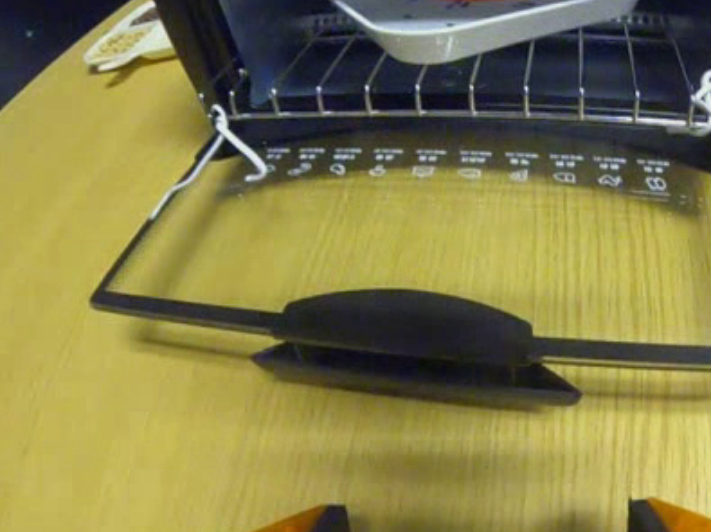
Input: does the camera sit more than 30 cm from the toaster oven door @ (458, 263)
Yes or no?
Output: No
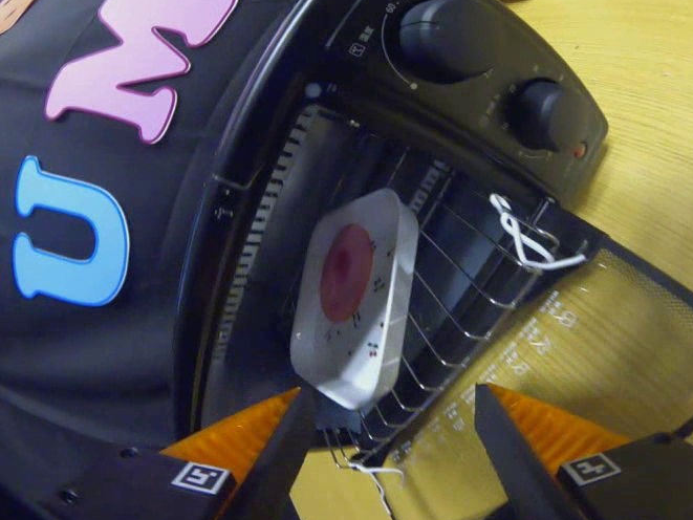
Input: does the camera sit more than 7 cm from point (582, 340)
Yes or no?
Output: Yes
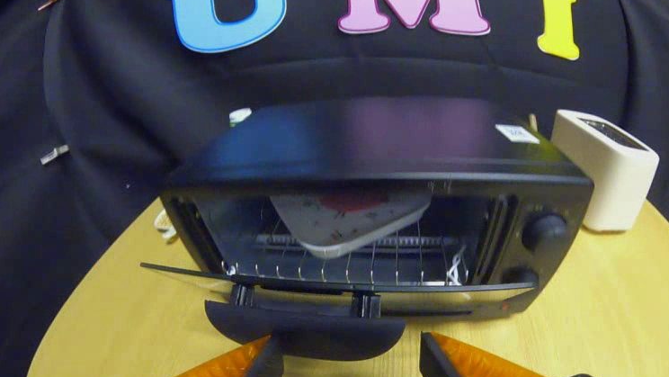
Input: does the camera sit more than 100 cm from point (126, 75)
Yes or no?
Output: No
